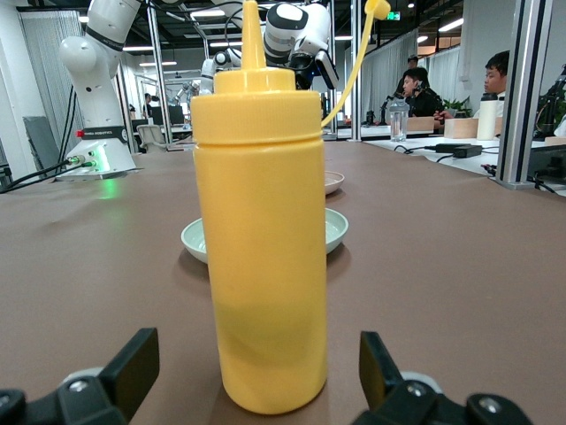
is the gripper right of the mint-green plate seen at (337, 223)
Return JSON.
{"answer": false}
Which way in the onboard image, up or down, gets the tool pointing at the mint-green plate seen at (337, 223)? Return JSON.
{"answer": "up"}
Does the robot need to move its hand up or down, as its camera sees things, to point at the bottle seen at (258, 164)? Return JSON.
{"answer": "up"}
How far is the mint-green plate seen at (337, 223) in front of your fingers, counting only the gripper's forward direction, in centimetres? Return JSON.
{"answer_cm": 27.0}
